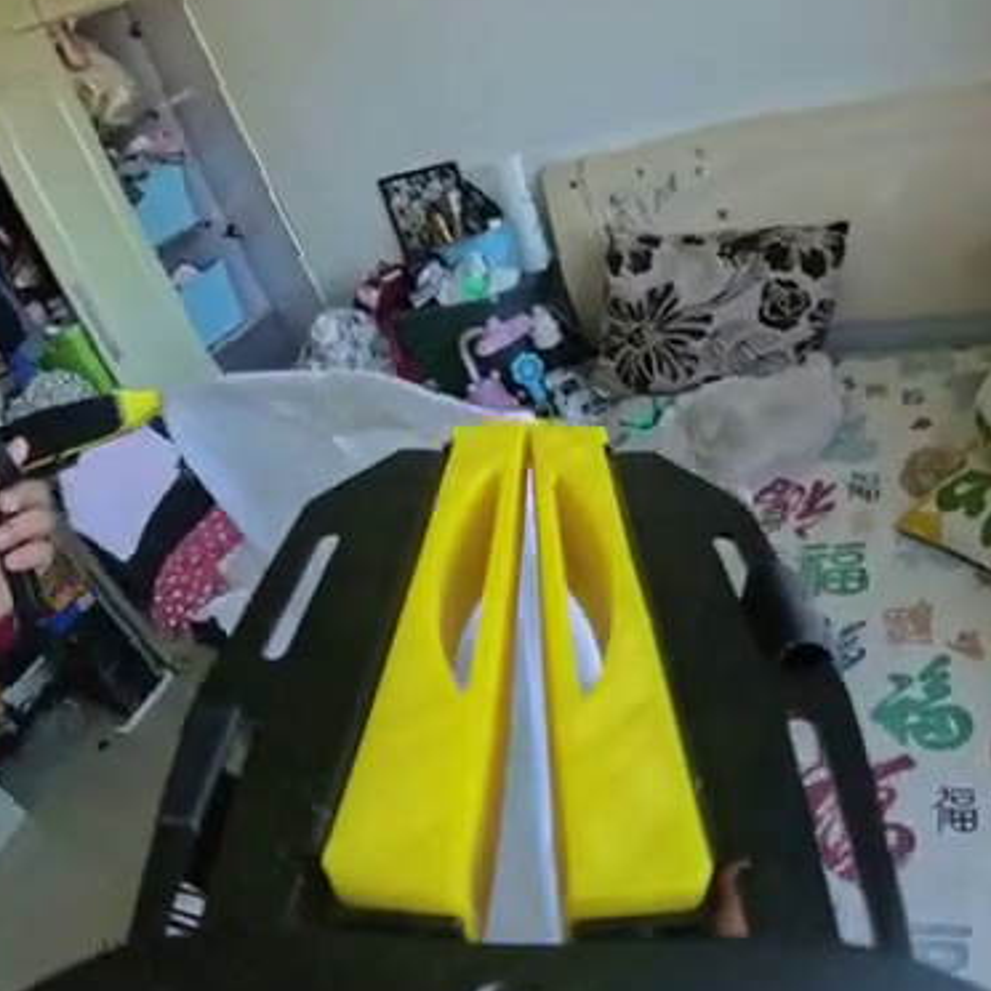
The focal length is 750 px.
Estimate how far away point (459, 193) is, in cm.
205.7
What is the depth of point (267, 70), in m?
2.175
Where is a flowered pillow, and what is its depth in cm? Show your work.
Pixel: (680, 307)
Edges: (604, 315), (835, 303)
Size in the image = sqrt((835 - 604)^2 + (315 - 303)^2) = 231 px
Real size: about 53.6 cm
Distance from the camera = focal length * real size / size in the image = 750 * 53.6 / 231 = 174.0 cm
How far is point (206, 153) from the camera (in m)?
2.481
